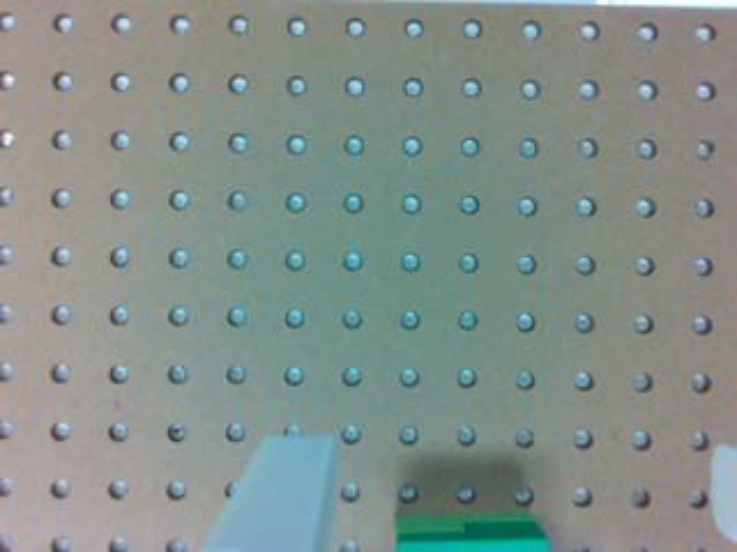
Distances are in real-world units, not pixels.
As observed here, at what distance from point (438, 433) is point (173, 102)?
184 millimetres

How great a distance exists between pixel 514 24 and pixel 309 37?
8.8 cm

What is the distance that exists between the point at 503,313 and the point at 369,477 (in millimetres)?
92

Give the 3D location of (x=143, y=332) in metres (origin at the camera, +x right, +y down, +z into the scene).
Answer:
(-0.098, 0.025, 0.309)

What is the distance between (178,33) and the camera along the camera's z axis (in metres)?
0.31

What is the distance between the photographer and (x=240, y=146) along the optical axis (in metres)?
0.31

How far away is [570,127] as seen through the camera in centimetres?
30.7

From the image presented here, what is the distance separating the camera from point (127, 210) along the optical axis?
30.8 centimetres

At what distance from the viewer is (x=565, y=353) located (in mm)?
309

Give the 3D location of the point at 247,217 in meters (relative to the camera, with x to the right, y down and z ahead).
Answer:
(-0.053, -0.025, 0.308)

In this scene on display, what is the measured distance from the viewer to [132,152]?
307 millimetres

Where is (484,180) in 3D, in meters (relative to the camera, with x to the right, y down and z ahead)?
(0.050, -0.041, 0.307)

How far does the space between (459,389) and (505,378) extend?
2.1 centimetres

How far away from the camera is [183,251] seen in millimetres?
308

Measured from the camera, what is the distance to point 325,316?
30.8cm

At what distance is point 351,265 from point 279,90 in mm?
82

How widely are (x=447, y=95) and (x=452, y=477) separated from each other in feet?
0.55

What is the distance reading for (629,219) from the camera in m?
0.31
